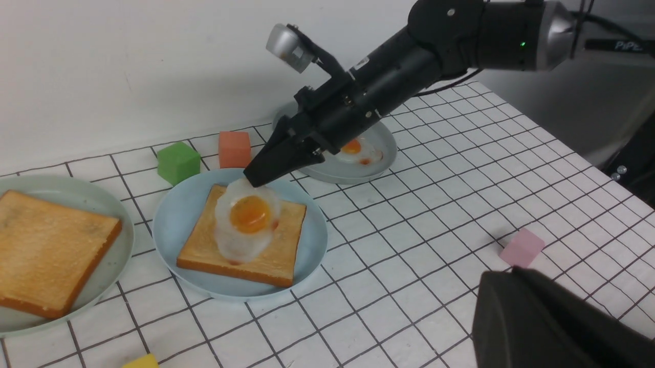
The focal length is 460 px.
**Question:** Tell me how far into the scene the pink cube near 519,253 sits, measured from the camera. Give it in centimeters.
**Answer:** The pink cube near 519,253 sits 57.4 cm from the camera.

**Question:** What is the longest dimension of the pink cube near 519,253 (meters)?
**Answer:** Tip to tip, the pink cube near 519,253 measures about 0.050 m.

